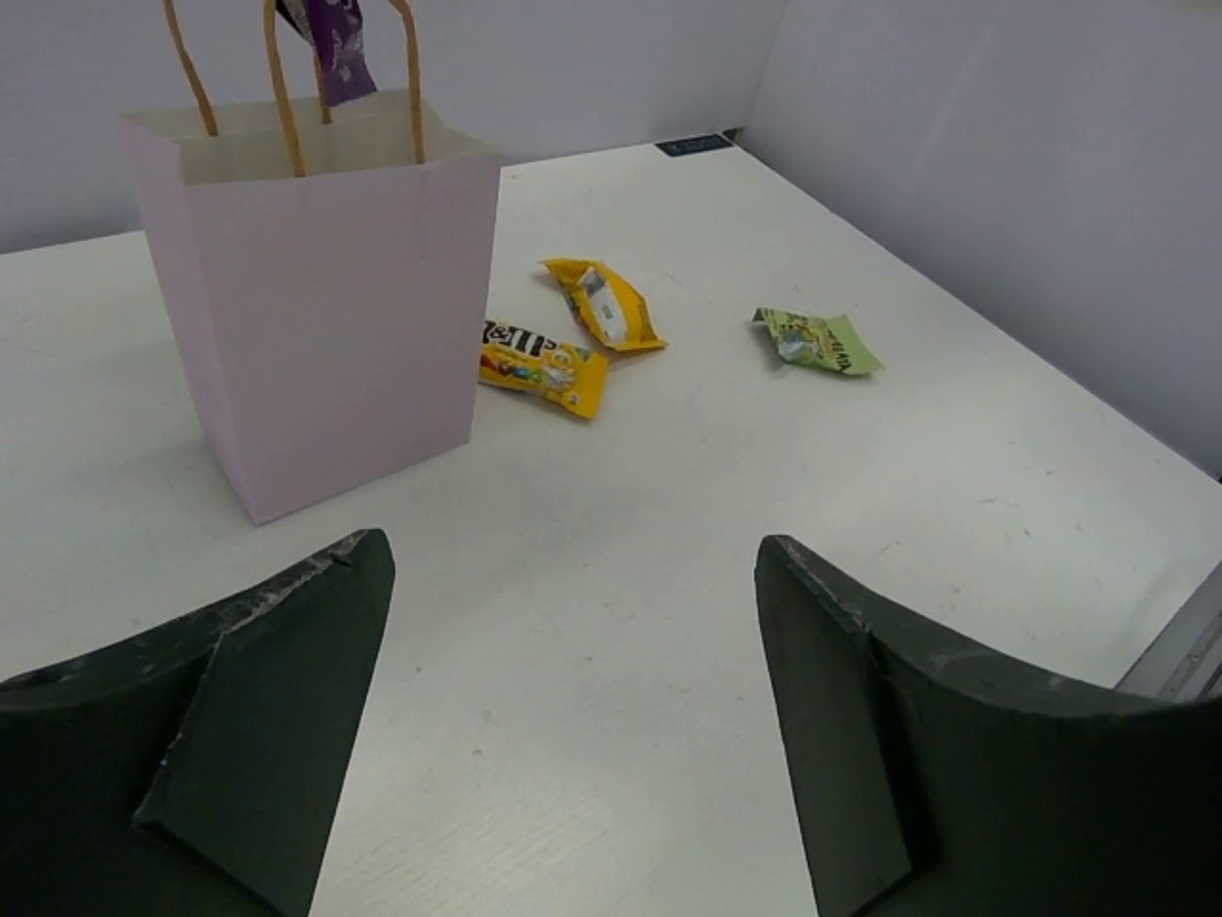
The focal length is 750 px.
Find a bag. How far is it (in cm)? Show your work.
Location: (319, 237)
Edge pixels: (159, 276), (498, 181)
Size in the image = √((498 − 159)² + (276 − 181)²) = 352 px
True size ≈ 17.0 cm
Depth = focal length × true size / size in the image = 750 × 17.0 / 352 = 36.2 cm
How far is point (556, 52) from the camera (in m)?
0.73
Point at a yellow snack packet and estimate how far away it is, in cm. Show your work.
Location: (604, 300)
Edge pixels: (584, 323), (626, 282)
Size in the image = √((626 − 584)² + (323 − 282)²) = 59 px
True size ≈ 4.9 cm
Depth = focal length × true size / size in the image = 750 × 4.9 / 59 = 62.3 cm
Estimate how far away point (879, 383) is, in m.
0.65
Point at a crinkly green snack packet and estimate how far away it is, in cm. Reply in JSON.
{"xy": [808, 342], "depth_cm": 64.5}
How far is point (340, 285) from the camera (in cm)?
36.6
